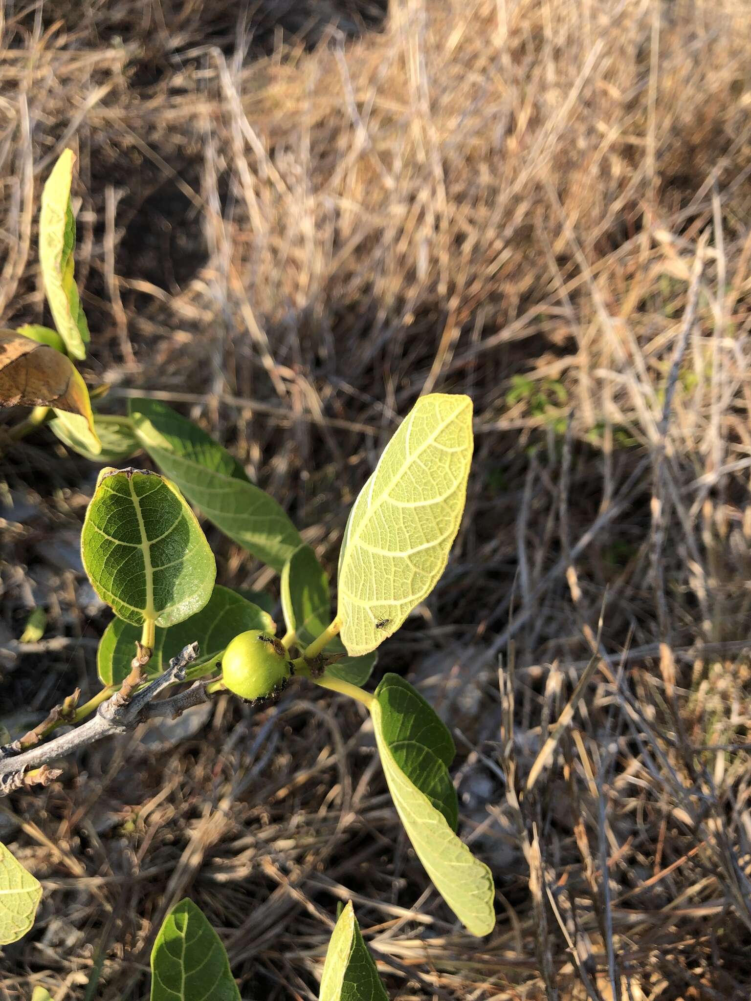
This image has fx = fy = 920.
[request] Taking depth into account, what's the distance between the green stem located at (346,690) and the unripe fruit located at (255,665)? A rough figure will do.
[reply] 38 mm
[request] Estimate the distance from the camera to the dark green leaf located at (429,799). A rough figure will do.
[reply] 226 mm
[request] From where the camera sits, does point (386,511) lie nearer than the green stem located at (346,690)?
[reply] Yes
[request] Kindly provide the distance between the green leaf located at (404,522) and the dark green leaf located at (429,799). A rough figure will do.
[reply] 75 mm
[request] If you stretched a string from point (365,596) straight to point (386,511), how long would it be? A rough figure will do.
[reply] 22 mm
